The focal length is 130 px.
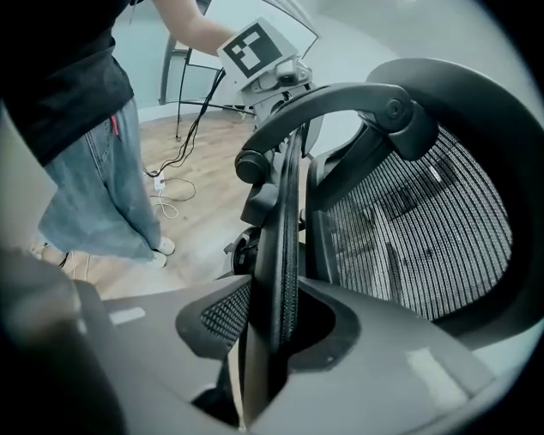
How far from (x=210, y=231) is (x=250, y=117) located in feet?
8.226

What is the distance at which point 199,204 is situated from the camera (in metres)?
1.052

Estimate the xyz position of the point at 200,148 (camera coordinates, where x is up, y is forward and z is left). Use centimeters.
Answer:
(81.6, 131.7, 85.5)

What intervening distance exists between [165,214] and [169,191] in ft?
0.730

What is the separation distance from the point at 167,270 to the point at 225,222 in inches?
23.29

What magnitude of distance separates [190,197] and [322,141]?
7.826ft

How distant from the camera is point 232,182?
132.9 centimetres

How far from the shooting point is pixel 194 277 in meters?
0.803

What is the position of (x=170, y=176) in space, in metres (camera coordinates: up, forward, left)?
(0.388, 1.012, 0.967)

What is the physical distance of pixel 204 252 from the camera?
916 millimetres

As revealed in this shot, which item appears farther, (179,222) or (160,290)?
(179,222)

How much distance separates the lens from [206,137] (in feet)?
4.740

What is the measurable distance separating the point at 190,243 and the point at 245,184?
0.837m

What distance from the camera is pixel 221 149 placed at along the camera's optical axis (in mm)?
1472

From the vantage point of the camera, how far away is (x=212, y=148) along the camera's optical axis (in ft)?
4.623

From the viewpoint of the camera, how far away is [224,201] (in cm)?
118.8

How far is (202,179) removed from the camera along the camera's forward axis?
45.99 inches

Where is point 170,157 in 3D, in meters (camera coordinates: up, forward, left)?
(0.651, 1.118, 1.110)

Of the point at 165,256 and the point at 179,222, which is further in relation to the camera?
the point at 179,222

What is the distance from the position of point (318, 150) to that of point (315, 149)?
73mm
